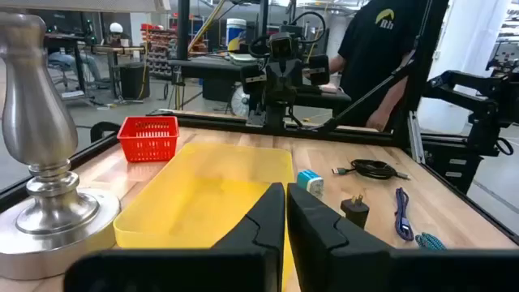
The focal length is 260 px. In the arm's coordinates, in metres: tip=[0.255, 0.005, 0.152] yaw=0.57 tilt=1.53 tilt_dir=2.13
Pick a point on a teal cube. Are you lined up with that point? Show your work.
Teal cube: pixel (309, 182)
Spot straight below the gripper: below the image
Error right in the image ≈ 0.083 m
Error up in the image ≈ 0.293 m
Image right, in the arm's axes = (cos(yaw), sin(yaw)) = (cos(0.57), sin(0.57)) = (0.842, 0.540)
Image up, in the arm's axes = (-sin(yaw), cos(yaw)) = (-0.540, 0.842)
Move = error right × image right + error up × image up = 0.083 × (0.842, 0.540) + 0.293 × (-0.540, 0.842) = (-0.088, 0.292) m
Target = tip + move = (0.255, 0.005) + (-0.088, 0.292) = (0.167, 0.297) m
Length of the move = √((-0.088)² + 0.292²) = 0.305 m
Lined up (within 0.02 m)? 0.305 ≥ 0.02, so no
